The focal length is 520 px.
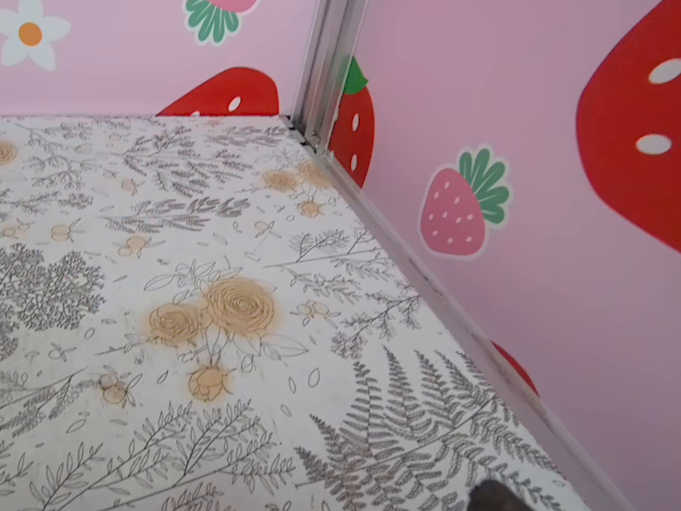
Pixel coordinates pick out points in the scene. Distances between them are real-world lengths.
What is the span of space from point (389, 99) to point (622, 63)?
0.199 meters

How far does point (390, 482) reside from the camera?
0.815ft

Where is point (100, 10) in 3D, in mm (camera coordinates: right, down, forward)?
(-202, -195, 398)

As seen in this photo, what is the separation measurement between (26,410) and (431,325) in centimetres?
22.7

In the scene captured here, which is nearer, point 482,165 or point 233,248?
point 233,248

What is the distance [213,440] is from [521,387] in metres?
0.225

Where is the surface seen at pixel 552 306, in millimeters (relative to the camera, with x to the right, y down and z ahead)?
(121, 27, 359)

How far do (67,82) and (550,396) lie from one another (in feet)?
1.410

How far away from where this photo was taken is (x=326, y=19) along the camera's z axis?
0.492 metres

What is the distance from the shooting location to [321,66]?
0.512m

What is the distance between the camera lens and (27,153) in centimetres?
34.3

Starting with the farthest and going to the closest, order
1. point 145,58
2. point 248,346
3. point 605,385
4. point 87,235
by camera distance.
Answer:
point 145,58 → point 605,385 → point 87,235 → point 248,346

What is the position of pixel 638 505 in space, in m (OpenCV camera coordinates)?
(0.146, 0.119, 0.326)

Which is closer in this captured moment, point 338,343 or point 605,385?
point 338,343

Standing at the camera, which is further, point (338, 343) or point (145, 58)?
point (145, 58)

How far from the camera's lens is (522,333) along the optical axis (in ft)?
1.250

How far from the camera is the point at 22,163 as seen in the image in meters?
0.333

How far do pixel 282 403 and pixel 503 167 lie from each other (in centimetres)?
21.5

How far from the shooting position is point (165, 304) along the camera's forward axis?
280 mm

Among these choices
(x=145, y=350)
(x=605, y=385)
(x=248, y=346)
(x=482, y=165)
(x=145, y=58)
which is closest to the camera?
(x=145, y=350)

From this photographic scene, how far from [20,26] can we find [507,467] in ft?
1.438

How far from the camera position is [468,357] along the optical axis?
1.068ft

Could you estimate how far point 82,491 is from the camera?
0.195m
